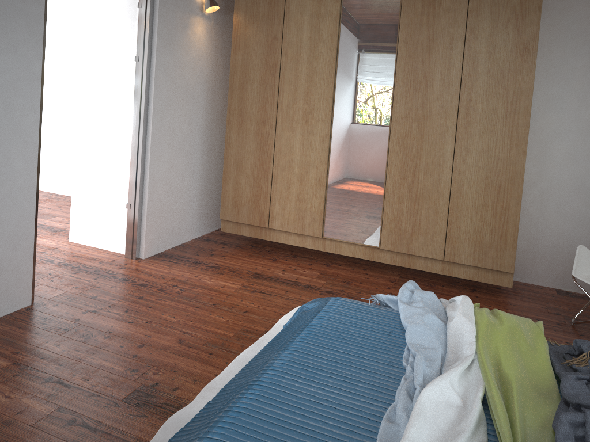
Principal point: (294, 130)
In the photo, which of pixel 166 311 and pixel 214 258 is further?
pixel 214 258

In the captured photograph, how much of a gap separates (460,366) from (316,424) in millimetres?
531

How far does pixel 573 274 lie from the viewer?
2.98 meters

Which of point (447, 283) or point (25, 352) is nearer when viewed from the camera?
point (25, 352)

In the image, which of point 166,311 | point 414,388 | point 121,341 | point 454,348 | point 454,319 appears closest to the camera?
point 414,388

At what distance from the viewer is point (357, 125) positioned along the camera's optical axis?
11.9 ft

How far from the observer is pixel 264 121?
3896mm

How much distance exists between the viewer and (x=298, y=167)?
3798 mm

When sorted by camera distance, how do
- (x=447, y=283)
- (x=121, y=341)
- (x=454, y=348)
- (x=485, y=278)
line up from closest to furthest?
1. (x=454, y=348)
2. (x=121, y=341)
3. (x=485, y=278)
4. (x=447, y=283)

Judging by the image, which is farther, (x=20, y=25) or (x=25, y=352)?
(x=20, y=25)

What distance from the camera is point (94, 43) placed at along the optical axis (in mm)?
3775

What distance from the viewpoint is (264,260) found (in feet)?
12.5

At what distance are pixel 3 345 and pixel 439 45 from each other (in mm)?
2995

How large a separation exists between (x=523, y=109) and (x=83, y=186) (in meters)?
3.20

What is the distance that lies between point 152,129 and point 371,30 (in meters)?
1.72

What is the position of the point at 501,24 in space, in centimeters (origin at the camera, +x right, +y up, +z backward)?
(133, 68, -323)

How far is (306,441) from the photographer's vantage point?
1.39 m

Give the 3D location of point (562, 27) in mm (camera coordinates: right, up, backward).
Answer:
(1928, 737, -3630)

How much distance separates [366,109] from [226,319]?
5.58 feet

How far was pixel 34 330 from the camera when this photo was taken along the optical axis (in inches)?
98.4

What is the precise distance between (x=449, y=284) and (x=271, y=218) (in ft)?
4.54

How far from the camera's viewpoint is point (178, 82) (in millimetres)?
3839

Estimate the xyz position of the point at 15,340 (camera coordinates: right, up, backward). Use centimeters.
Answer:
(-132, -100, -238)
